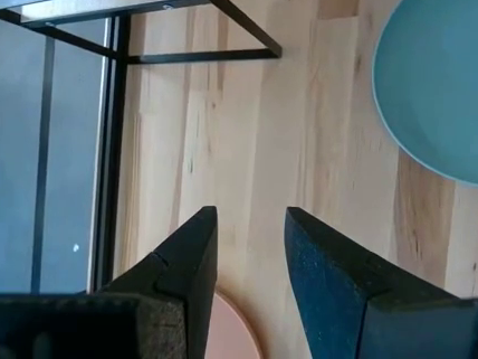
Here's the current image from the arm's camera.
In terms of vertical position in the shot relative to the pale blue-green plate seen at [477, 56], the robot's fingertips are further down.
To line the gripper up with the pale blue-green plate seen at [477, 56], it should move 193 mm right and 36 mm up.
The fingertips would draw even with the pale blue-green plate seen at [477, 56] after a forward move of 202 mm.
